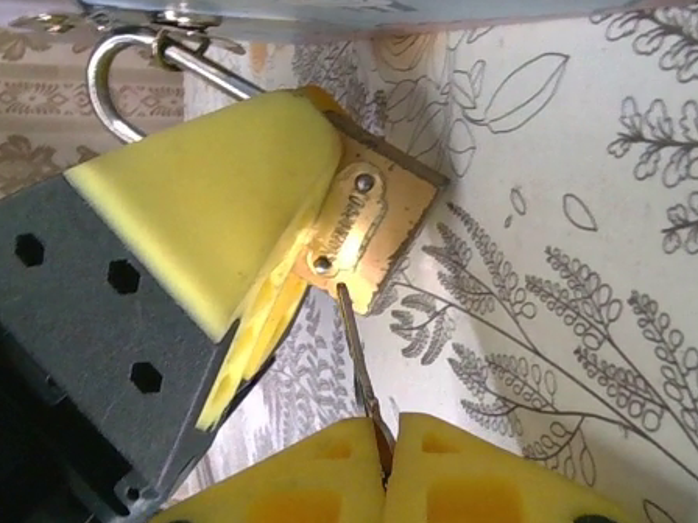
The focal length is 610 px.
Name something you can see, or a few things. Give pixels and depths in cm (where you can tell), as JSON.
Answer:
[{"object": "key", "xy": [362, 382]}, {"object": "padlock", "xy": [374, 218], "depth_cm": 10.7}, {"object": "patterned tablecloth", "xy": [683, 312], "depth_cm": 6.3}]

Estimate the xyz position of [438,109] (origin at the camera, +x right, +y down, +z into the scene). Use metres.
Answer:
(0.017, -0.028, 0.110)

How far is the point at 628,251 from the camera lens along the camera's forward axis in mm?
70

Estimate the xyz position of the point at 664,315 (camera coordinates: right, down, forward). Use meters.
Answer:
(0.035, 0.006, 0.065)

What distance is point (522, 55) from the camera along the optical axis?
0.085m

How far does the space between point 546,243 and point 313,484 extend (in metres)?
0.044

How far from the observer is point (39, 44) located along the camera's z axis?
60.4cm

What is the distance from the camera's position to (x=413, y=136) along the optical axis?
0.121 meters

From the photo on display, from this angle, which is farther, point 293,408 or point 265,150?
point 293,408

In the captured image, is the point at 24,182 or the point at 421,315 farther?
the point at 24,182

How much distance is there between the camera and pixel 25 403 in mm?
120

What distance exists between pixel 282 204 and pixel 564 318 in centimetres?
4.7

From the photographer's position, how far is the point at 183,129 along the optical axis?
97mm

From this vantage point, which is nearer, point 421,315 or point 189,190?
point 189,190

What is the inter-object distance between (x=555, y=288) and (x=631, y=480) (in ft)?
0.082

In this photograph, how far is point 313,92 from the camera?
0.110m

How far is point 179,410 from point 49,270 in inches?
1.22

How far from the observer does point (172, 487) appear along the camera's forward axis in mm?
116
